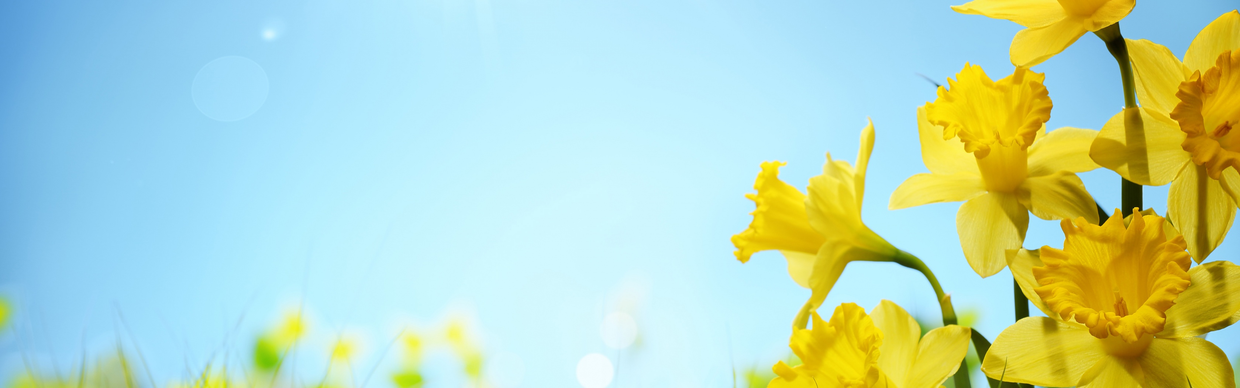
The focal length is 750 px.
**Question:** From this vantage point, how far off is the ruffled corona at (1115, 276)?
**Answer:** 24.8 centimeters.

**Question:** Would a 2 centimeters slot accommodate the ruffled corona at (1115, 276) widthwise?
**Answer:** Nope.

